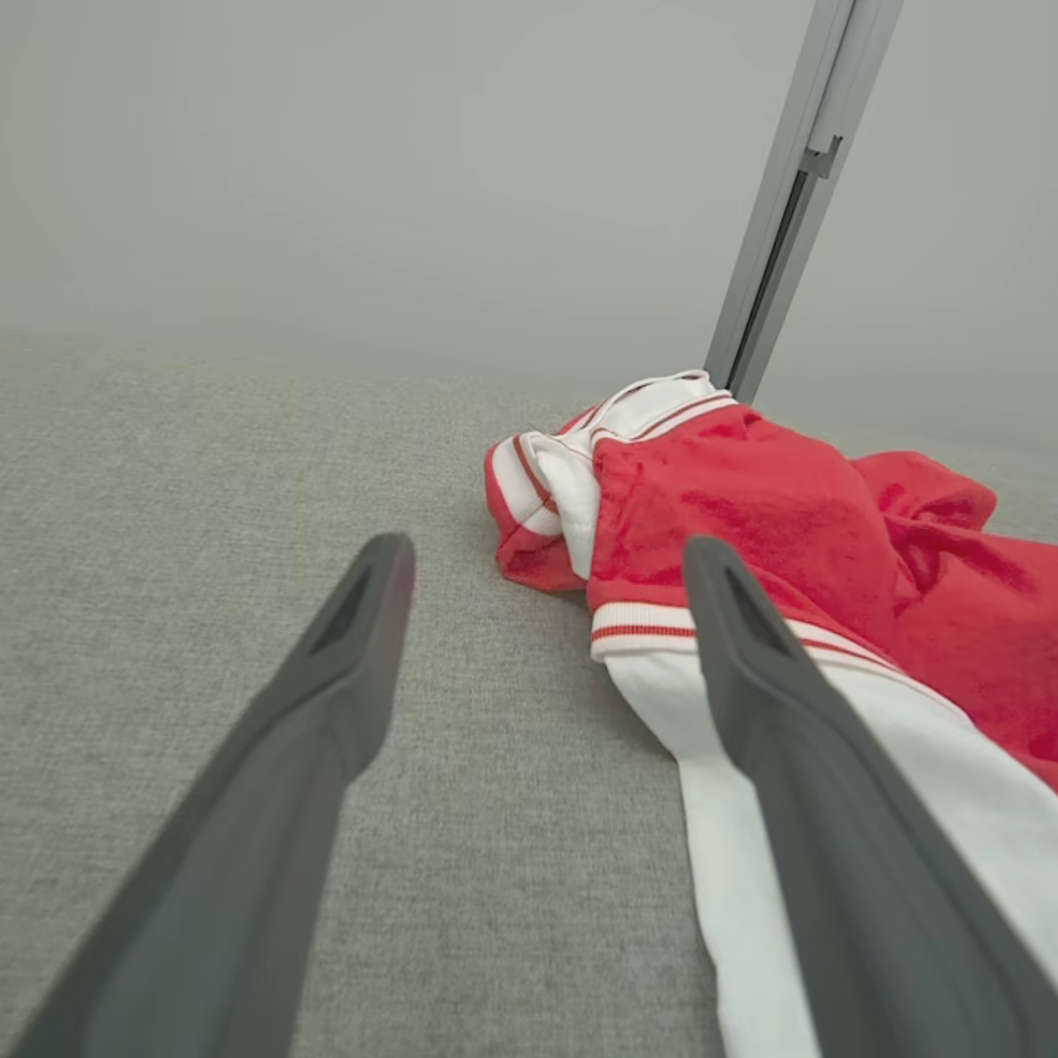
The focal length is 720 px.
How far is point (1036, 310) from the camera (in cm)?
71.5
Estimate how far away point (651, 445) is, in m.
0.245
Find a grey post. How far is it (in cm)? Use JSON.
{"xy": [741, 354], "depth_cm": 76.1}
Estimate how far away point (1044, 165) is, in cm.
63.6
